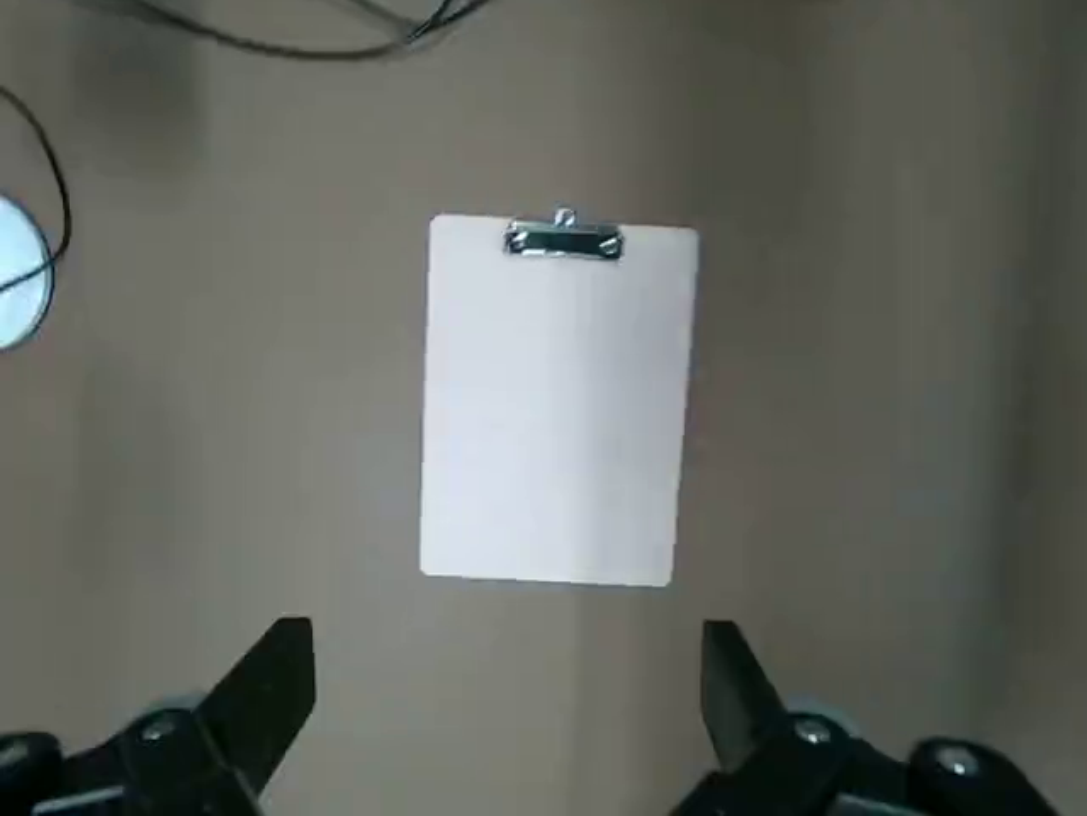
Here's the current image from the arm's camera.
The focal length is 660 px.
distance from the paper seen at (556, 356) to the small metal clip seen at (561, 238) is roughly 4 inches
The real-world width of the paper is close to 9 inches.
